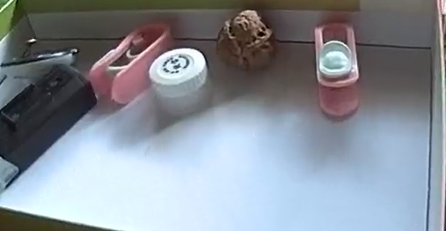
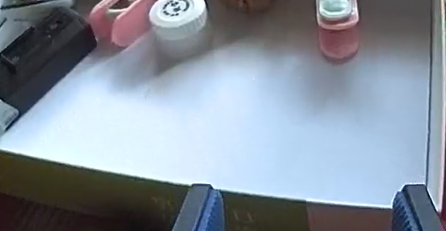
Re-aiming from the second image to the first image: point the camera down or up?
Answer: up
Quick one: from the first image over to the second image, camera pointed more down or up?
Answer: down
